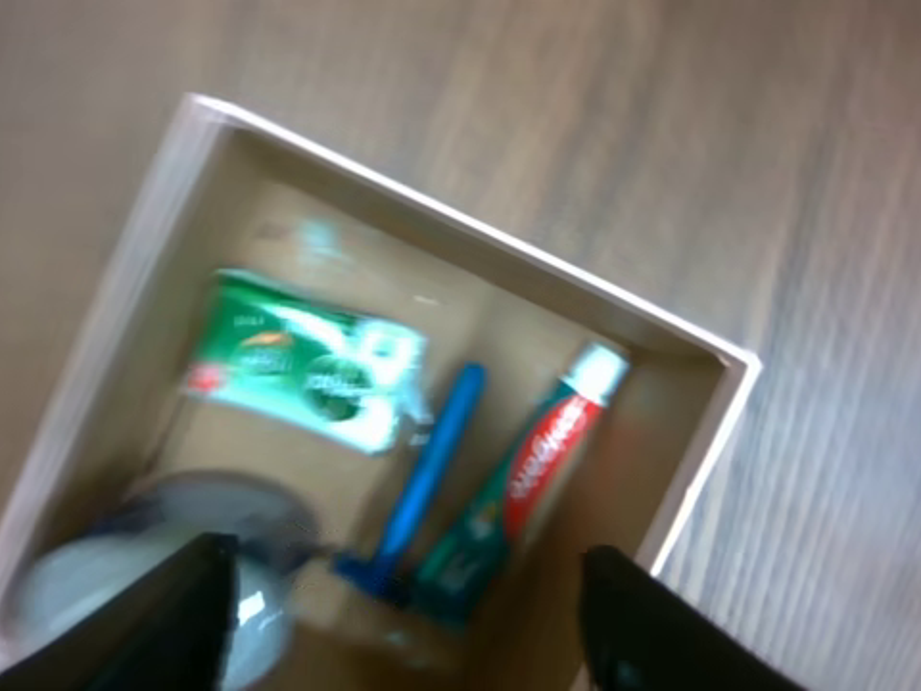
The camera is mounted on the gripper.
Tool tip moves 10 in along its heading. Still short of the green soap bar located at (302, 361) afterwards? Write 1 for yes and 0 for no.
0
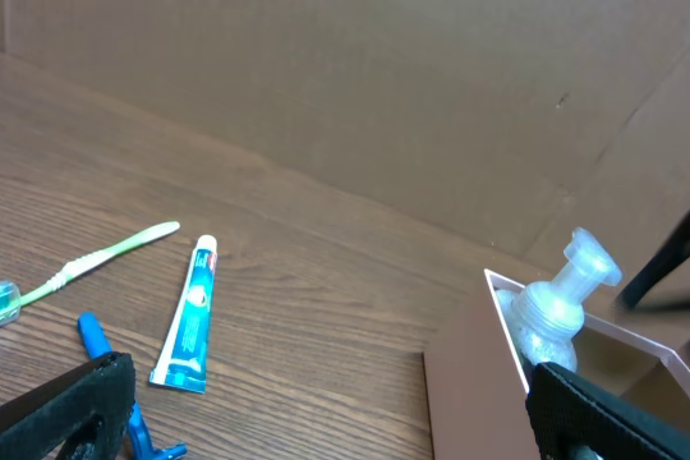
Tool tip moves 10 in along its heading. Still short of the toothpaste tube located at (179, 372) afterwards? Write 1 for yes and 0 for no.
0
